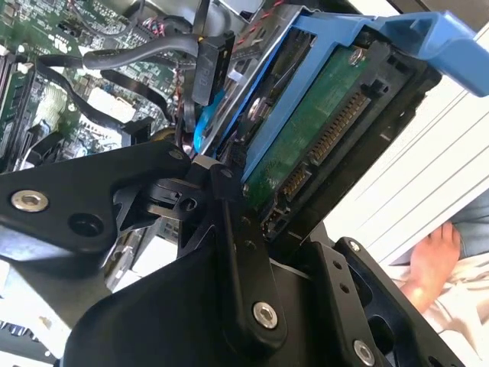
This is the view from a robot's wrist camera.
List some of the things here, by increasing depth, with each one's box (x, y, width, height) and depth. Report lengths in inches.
1. black cable: [83, 34, 116, 36]; 4.2 in
2. black cable: [35, 55, 89, 78]; 5.4 in
3. black cable: [37, 54, 46, 15]; 6.9 in
4. black cable: [101, 70, 71, 52]; 7.4 in
5. black cable: [175, 117, 8, 31]; 9.9 in
6. black cable: [156, 15, 37, 22]; 10.5 in
7. green computer motherboard: [0, 0, 178, 159]; 10.7 in

